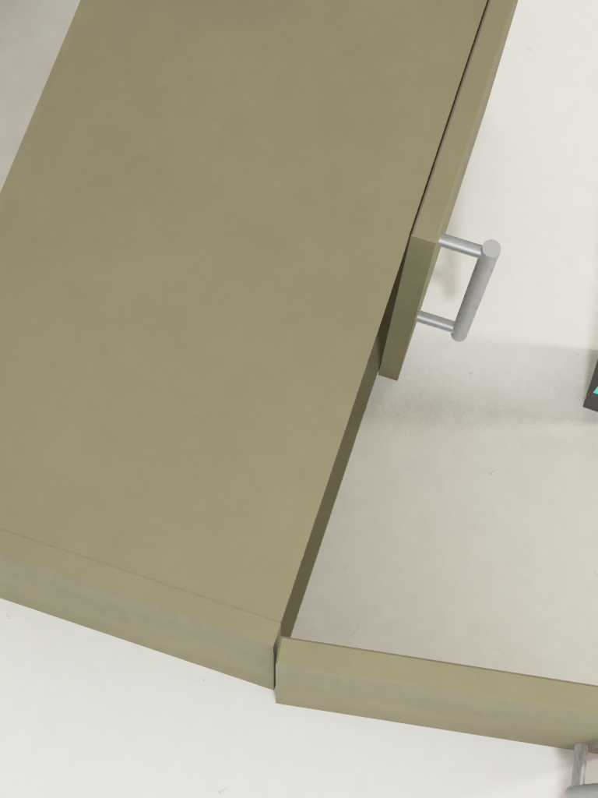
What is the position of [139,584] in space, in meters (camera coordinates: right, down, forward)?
(-0.079, 0.092, 0.737)

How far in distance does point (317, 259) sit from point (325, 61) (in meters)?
0.116

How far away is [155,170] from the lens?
798 mm

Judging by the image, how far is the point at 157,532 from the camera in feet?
2.444

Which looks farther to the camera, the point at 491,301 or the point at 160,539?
the point at 491,301

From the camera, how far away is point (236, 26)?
0.822 metres

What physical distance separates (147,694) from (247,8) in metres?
0.446

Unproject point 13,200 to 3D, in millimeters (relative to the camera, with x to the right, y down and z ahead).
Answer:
(-152, -105, 792)

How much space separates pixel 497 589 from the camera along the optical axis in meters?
1.004

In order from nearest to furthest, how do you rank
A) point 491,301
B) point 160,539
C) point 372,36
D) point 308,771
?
point 160,539 < point 372,36 < point 308,771 < point 491,301

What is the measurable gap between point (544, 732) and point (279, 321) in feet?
0.973

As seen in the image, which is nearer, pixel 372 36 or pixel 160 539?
pixel 160 539

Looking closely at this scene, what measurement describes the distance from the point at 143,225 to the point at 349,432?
0.928 ft

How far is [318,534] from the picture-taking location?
1.000 m

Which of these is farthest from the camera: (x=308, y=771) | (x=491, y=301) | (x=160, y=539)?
(x=491, y=301)

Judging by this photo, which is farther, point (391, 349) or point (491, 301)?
point (491, 301)

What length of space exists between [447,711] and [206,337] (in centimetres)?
25.5

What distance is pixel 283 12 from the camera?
82.5cm

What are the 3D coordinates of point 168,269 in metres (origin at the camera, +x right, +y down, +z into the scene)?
(-0.069, -0.068, 0.783)

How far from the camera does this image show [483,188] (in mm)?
1083

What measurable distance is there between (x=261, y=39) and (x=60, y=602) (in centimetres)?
34.7

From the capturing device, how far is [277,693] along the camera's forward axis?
2.941 ft

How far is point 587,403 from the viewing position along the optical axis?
40.48 inches
